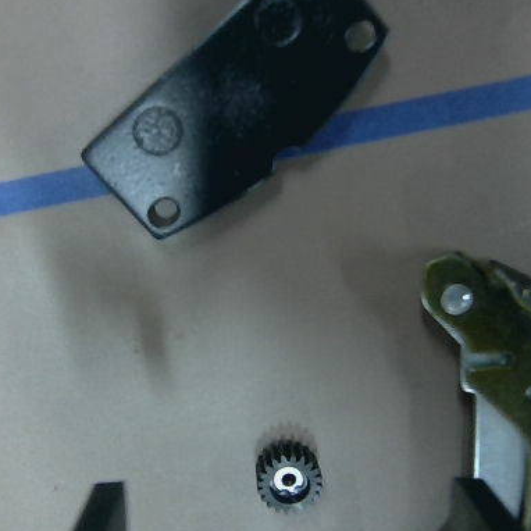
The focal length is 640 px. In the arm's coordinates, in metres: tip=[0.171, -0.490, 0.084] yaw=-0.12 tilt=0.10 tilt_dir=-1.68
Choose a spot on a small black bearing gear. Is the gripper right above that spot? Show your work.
Small black bearing gear: pixel (289, 474)
Spot straight below the gripper: (273, 415)
Error right in the image ≈ 0.005 m
Error up in the image ≈ -0.020 m
Image right, in the arm's axes = (cos(yaw), sin(yaw)) = (cos(-0.12), sin(-0.12)) = (0.993, -0.120)
Image up, in the arm's axes = (-sin(yaw), cos(yaw)) = (0.120, 0.993)
Move = error right × image right + error up × image up = 0.005 × (0.993, -0.120) + (-0.020) × (0.120, 0.993) = (0.003, -0.020) m
Goal = tip + move = (0.171, -0.490) + (0.003, -0.020) = (0.174, -0.510) m
Length of the move = √(0.003² + (-0.020)²) = 0.02022 m
Lined up (within 0.02 m)? 0.02022 ≥ 0.02, so no
